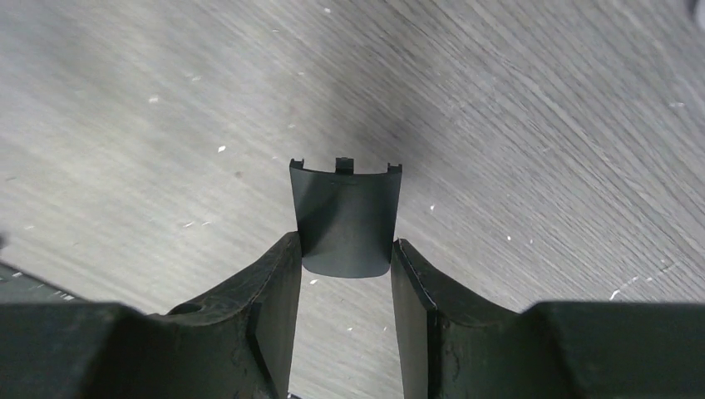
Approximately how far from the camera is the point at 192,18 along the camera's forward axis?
5.33 inches

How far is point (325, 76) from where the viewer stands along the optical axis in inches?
5.67

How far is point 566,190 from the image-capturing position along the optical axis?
0.166 m

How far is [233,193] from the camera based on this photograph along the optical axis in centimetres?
18.2

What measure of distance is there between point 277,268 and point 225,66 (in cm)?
9.0

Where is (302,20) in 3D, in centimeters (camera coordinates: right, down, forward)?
(-1.9, -6.7, 13.3)

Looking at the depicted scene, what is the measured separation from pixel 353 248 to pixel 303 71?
0.074m

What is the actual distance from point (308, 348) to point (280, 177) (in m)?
0.146

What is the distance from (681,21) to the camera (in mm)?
123

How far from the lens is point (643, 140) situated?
0.487 feet

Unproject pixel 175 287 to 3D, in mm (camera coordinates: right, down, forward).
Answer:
(-116, 56, 231)

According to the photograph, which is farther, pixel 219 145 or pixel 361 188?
pixel 219 145

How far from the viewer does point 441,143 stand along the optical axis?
0.516 feet

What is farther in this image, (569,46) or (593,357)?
(569,46)

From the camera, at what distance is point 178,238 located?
0.670 feet

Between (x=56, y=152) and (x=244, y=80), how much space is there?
10.9cm

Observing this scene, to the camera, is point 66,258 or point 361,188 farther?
point 66,258

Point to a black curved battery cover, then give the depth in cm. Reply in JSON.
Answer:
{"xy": [345, 212], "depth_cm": 12.9}
